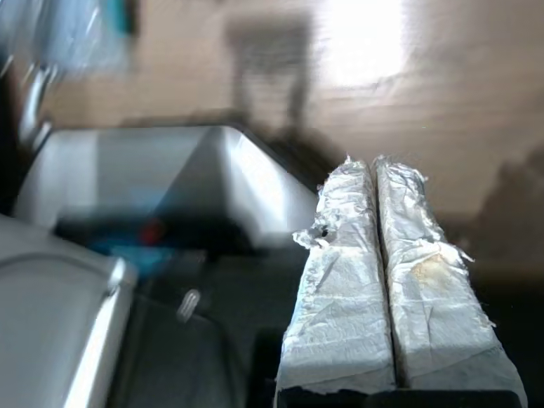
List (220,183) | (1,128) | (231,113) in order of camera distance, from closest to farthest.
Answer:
(220,183) < (231,113) < (1,128)

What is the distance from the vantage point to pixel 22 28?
0.819 metres

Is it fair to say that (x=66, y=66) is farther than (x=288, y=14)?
Yes

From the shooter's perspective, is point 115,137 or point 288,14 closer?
point 115,137

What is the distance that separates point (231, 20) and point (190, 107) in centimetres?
16.3

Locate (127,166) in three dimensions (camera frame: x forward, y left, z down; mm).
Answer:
(562, 169, -44)

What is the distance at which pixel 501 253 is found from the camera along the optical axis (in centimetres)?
69.3

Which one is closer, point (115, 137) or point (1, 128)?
point (115, 137)

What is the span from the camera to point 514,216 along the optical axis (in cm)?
67.0

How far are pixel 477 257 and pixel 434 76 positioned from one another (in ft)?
0.995

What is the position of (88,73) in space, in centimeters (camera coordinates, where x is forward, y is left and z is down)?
(85.6, 32.4, -23.4)

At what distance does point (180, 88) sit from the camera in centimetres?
80.4

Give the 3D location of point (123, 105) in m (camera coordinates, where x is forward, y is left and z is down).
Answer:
(0.850, 0.263, -0.176)

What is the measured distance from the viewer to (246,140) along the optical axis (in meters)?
0.501

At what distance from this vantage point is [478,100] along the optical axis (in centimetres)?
64.4

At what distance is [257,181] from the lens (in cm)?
50.9

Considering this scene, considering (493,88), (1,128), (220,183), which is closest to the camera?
(220,183)

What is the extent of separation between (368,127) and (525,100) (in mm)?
239

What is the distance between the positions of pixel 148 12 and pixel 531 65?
61.9 centimetres

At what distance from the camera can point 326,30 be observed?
0.697 m

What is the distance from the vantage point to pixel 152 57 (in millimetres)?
806

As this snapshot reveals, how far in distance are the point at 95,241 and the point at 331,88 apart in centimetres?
40.9

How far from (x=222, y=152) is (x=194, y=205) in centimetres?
7.8
